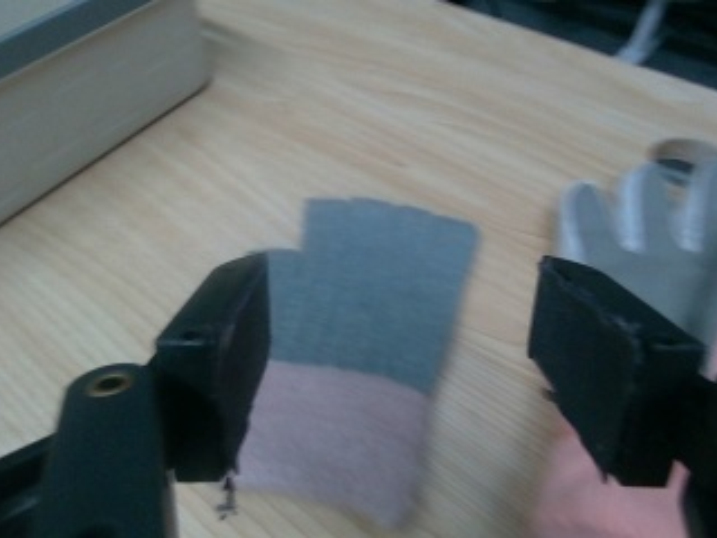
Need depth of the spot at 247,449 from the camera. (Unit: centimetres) 18.4
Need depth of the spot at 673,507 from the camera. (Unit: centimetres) 13.3
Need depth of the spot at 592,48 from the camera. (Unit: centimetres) 145.9
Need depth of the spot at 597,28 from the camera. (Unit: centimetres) 152.6
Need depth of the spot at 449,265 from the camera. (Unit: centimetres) 24.0
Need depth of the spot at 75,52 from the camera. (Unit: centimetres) 25.3
